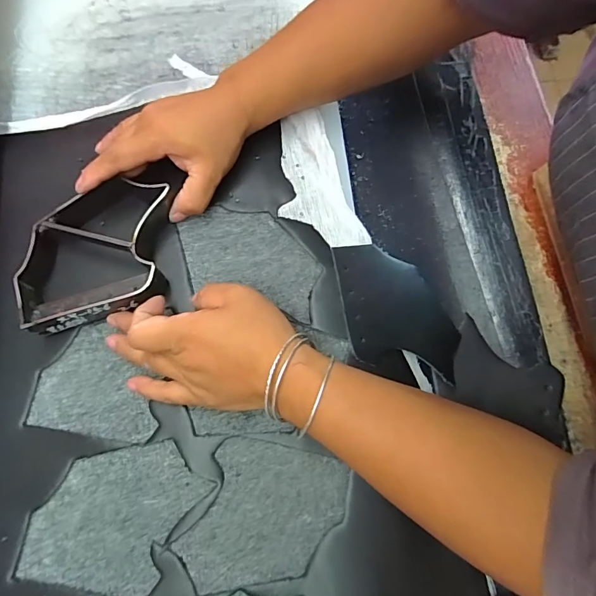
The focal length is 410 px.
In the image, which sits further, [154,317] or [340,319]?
[340,319]

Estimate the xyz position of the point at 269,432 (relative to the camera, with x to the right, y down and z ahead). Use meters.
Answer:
(-0.022, 0.105, 0.319)

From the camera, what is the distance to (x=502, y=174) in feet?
1.299

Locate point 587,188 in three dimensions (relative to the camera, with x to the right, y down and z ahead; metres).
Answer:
(0.168, -0.064, 0.236)

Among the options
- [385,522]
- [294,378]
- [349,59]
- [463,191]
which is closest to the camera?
[294,378]

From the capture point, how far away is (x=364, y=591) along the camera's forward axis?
11.16 inches

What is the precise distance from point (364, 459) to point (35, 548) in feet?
0.820

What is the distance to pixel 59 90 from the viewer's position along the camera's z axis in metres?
0.410

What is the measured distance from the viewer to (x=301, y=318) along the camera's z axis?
13.49 inches

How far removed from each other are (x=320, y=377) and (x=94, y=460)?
0.630 ft

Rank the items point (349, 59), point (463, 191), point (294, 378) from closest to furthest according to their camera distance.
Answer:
point (294, 378), point (349, 59), point (463, 191)

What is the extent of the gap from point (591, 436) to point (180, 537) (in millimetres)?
329

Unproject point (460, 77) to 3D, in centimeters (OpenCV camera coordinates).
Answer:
(16.8, -22.7, 42.0)

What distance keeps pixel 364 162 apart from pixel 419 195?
6.6 centimetres

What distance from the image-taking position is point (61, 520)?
303mm

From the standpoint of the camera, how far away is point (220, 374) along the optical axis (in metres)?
0.286

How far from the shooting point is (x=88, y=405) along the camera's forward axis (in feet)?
1.069

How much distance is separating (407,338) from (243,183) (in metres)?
0.203

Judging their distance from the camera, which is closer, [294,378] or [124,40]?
[294,378]

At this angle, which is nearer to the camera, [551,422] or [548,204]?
[551,422]

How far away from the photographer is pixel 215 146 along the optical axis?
0.341 metres

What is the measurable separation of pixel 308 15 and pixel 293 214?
0.529ft

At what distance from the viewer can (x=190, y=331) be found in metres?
0.279
